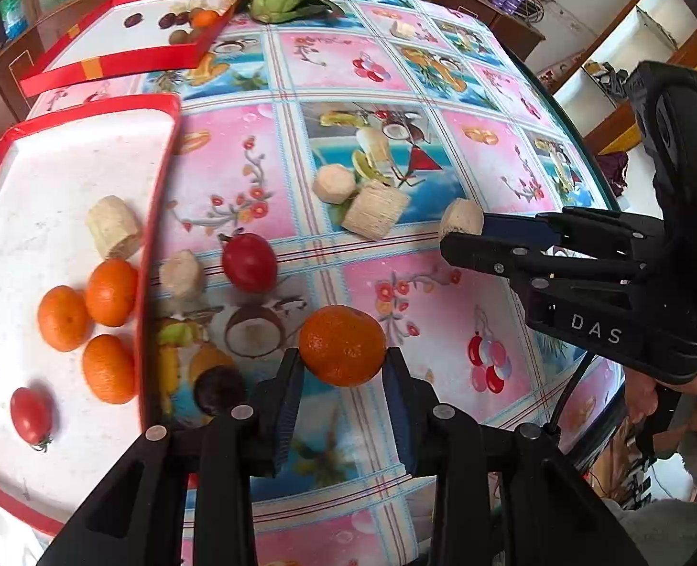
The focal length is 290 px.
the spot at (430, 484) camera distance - 149 millimeters.
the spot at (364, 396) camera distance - 161 millimeters.
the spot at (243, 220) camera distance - 174 millimeters.
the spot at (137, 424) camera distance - 118 millimeters.
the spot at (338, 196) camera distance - 181 millimeters.
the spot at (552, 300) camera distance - 82 millimeters.
